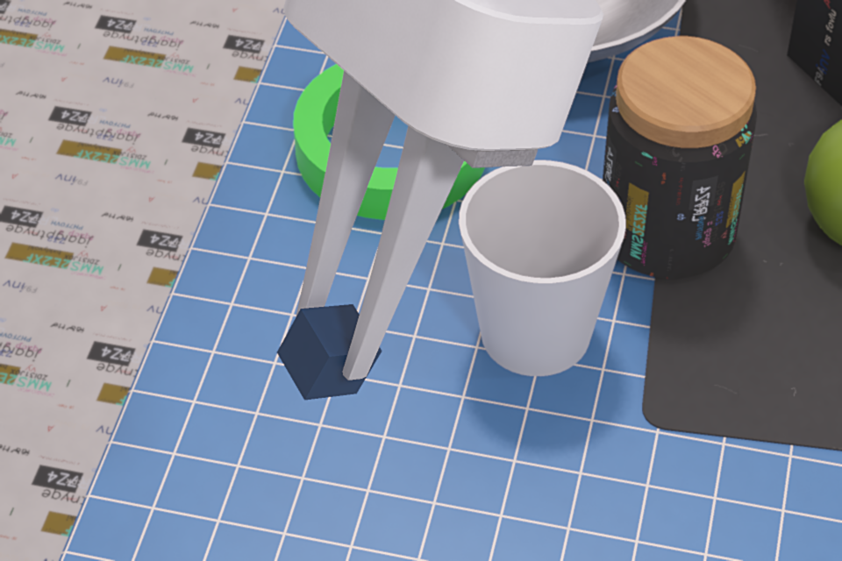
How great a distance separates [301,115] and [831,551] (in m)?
0.373

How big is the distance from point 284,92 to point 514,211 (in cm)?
20.3

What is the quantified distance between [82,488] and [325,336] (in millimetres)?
1348

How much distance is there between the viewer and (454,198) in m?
1.055

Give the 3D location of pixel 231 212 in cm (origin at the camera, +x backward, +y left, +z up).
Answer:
(-105.3, 10.2, 3.7)

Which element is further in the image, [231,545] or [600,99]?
[600,99]

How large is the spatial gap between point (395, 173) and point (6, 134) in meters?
1.291

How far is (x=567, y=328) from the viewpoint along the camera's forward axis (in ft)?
3.098

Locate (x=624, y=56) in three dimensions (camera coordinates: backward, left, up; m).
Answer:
(-1.131, -0.118, 0.130)

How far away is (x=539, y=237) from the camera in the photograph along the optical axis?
986mm

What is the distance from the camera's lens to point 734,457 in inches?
37.22

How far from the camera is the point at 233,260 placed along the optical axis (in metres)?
1.031

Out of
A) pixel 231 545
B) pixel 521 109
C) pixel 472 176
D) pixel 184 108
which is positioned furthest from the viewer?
pixel 184 108

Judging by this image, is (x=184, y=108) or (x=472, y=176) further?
(x=184, y=108)

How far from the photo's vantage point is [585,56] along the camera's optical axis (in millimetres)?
551

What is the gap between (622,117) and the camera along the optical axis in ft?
3.147

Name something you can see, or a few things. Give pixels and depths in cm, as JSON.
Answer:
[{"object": "jar", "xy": [680, 153], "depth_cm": 94.4}]

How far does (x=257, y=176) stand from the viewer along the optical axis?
42.15 inches
